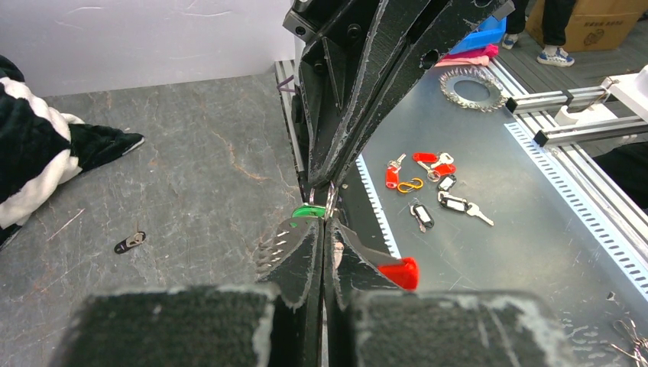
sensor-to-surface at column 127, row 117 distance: 70.7 cm
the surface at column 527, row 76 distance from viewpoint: 221.7 cm
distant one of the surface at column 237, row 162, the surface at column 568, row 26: the surface at column 568, row 26
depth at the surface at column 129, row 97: 75.0 cm
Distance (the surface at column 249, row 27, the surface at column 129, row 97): 31.9 cm
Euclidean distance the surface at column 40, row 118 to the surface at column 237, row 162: 31.7 cm
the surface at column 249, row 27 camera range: 77.1 cm
